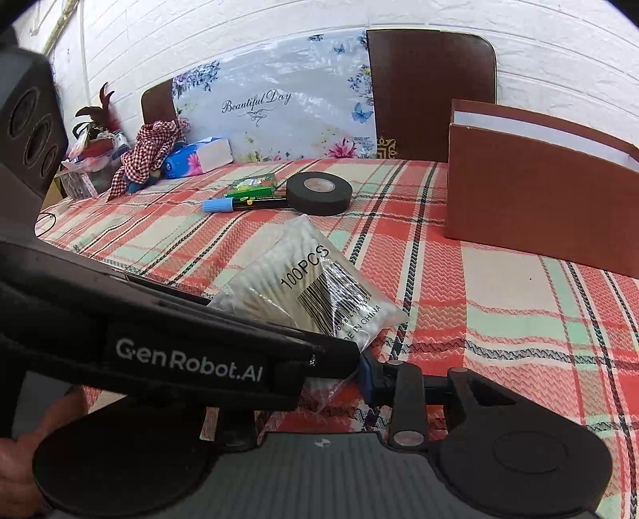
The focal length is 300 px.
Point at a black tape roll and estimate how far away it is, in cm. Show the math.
Pixel: (316, 193)
Edges: (286, 191), (351, 196)
Apparent size = sqrt((351 - 286)**2 + (196 - 191)**2) = 65 px
Real size ~ 7.2 cm
Distance from the camera = focal length * real size / apparent size = 300 * 7.2 / 65 = 33.2 cm
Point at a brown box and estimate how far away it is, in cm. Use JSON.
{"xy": [535, 183], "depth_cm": 17.9}
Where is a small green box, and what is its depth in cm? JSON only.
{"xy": [262, 184], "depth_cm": 36.3}
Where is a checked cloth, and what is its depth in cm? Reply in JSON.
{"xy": [546, 327], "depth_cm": 15.2}
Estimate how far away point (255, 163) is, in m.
0.543
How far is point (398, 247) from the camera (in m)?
0.246
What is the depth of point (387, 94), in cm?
41.3
